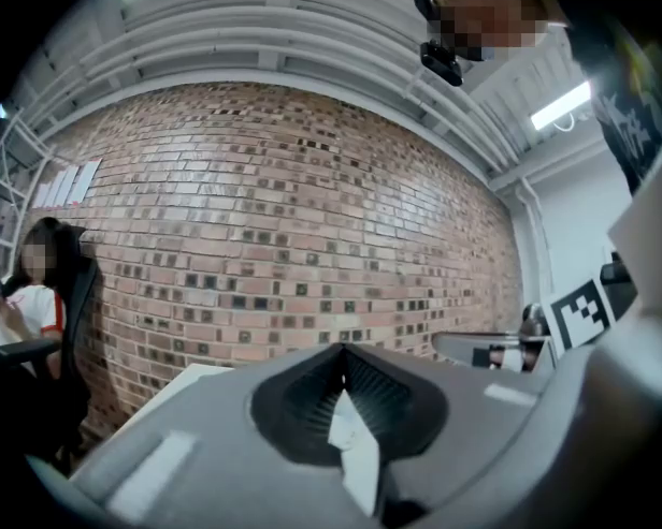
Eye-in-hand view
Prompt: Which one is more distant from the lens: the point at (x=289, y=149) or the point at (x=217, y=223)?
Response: The point at (x=289, y=149)

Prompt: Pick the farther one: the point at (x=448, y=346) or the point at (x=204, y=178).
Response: The point at (x=204, y=178)

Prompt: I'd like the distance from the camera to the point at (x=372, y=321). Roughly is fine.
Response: 620 mm

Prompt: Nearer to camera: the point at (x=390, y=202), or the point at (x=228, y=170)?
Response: The point at (x=228, y=170)

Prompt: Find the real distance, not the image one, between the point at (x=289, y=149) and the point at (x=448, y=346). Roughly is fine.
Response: 848 mm

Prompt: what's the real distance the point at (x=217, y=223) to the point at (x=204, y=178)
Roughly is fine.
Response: 219 mm

